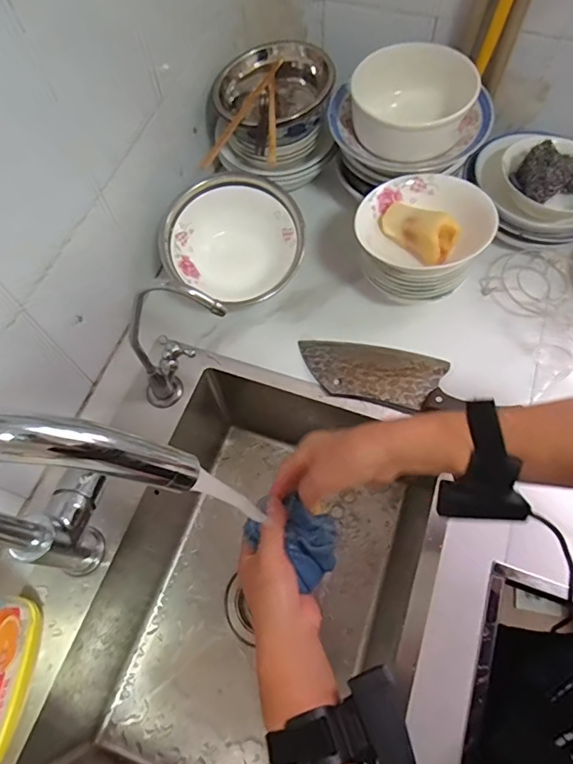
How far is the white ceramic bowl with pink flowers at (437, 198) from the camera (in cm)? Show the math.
Opposite edges: (353, 227), (497, 214)
True size ≈ 16.8 cm
Size in the image = √((497 − 353)² + (227 − 214)²) = 145 px
Focal length ≈ 490 px
Distance from the camera = focal length × true size / size in the image = 490 × 16.8 / 145 = 56.8 cm
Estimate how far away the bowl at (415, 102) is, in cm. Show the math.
Opposite edges: (349, 88), (481, 88)
True size ≈ 16.4 cm
Size in the image = 481 − 349 = 132 px
Distance from the camera = focal length × true size / size in the image = 490 × 16.4 / 132 = 60.9 cm
